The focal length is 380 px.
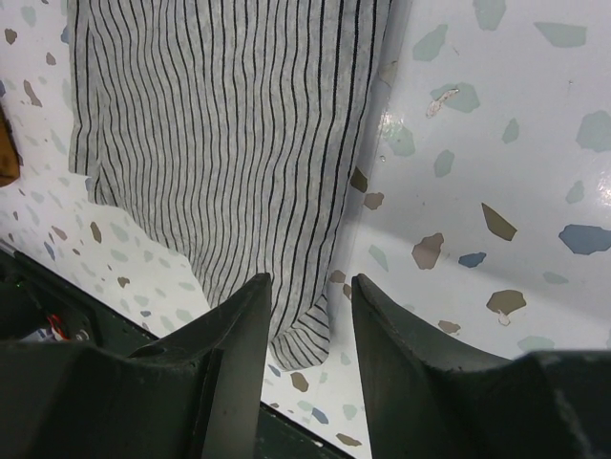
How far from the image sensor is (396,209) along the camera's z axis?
16.8 cm

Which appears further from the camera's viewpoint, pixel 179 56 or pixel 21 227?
pixel 21 227

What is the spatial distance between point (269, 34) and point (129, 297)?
0.866 ft

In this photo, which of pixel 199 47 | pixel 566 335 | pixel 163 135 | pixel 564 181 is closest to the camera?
pixel 564 181

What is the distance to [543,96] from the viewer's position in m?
0.123

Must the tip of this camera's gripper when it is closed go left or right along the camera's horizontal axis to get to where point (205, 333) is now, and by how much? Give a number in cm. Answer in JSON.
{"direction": "left", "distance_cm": 2.3}

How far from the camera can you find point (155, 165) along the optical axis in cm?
23.2

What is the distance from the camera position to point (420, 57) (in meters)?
0.136

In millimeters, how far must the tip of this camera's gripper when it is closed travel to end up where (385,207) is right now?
50

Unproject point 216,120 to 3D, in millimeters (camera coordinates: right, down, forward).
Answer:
(-50, -59, 193)

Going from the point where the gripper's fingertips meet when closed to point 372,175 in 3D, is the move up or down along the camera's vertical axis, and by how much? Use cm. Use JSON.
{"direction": "up", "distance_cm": 4.4}

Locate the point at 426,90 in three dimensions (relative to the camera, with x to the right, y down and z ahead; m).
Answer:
(0.042, -0.054, 0.140)

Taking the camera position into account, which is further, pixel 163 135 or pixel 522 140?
pixel 163 135

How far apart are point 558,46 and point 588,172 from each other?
4.3 cm

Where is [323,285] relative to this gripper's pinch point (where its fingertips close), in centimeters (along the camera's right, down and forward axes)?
(0.7, 0.9, 5.2)

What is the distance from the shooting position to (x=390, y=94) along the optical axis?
0.146 m

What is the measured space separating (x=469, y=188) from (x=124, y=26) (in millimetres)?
190

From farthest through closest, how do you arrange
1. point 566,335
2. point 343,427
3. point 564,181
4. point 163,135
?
point 343,427, point 163,135, point 566,335, point 564,181

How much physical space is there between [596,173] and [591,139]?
12 millimetres

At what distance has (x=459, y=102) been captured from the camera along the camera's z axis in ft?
0.447

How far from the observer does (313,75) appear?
0.157 meters

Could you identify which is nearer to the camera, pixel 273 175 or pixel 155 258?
pixel 273 175

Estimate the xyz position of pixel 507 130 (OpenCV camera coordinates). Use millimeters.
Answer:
(69, -37, 133)

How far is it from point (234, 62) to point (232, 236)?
9.5cm

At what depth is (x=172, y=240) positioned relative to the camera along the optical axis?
257mm

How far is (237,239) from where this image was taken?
0.220m

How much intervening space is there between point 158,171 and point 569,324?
9.08 inches
